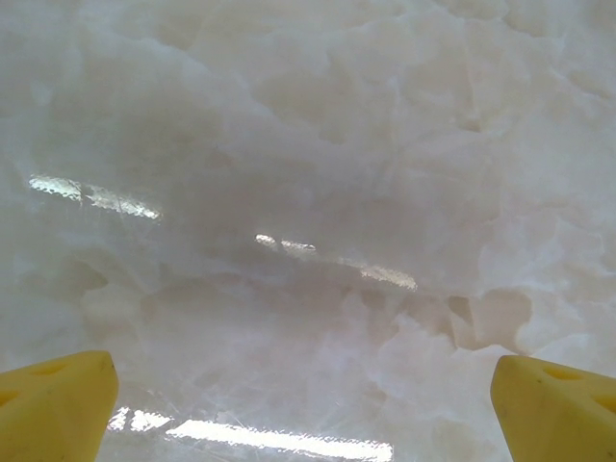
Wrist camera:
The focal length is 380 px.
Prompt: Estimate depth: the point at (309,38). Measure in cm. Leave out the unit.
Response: 13

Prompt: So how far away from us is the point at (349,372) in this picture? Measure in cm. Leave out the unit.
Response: 14

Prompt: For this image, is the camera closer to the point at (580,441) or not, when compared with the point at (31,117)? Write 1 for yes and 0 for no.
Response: 1

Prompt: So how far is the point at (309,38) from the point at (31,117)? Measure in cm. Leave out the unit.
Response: 9

